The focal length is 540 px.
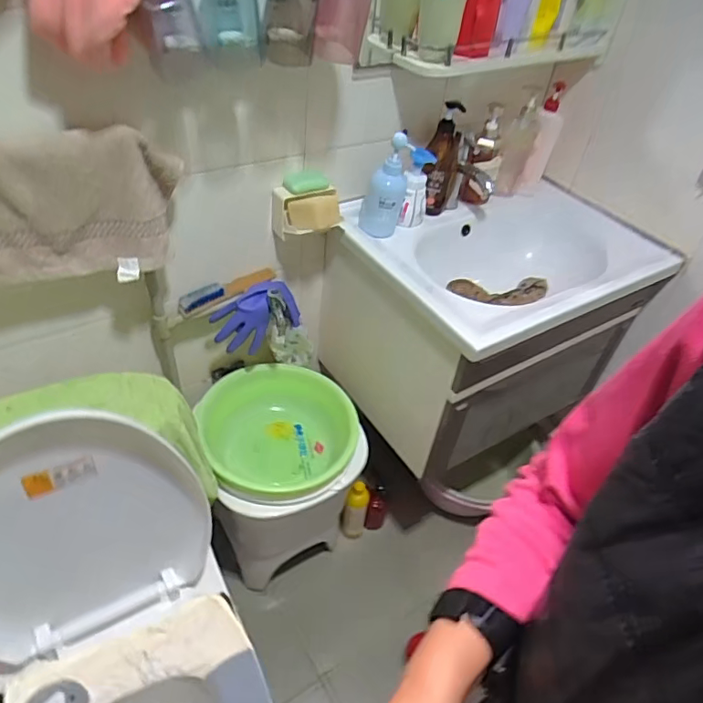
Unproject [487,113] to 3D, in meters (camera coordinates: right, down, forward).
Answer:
(0.288, -0.506, 1.141)

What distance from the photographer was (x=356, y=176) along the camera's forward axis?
3.897ft

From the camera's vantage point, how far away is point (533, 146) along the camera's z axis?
1.247 m

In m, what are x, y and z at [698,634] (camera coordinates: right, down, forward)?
(0.135, 0.110, 0.209)

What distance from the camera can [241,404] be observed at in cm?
122.7

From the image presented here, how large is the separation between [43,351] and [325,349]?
705 mm

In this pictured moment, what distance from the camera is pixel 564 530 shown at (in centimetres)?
40.0

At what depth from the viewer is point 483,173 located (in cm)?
116.7

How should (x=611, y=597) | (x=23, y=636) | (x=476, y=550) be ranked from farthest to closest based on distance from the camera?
(x=23, y=636), (x=476, y=550), (x=611, y=597)

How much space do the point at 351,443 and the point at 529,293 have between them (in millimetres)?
536

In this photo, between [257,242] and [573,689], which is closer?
[573,689]

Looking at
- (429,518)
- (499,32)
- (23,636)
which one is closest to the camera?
(23,636)

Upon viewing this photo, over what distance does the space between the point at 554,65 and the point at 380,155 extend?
1.323 feet

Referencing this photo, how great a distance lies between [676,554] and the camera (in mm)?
221

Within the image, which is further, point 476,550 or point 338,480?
point 338,480

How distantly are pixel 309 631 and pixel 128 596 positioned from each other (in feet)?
1.879

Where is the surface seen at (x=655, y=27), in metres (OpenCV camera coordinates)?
(0.607, -0.647, 1.073)

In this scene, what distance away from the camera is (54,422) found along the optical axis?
0.643m

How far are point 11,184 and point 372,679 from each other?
125.9cm

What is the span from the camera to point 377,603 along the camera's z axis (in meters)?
1.411

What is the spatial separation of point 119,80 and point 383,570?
1279 mm

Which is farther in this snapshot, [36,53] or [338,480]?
[338,480]

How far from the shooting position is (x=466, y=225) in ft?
4.045
